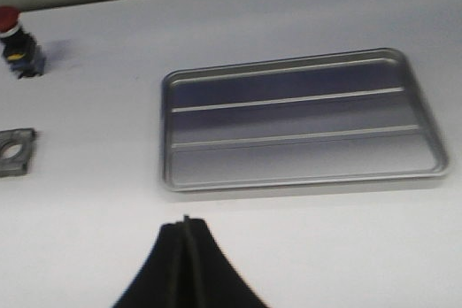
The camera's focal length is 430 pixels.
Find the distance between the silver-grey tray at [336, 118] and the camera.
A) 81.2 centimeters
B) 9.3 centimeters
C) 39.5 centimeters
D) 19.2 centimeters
C) 39.5 centimeters
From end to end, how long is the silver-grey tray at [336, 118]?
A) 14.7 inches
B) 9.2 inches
B) 9.2 inches
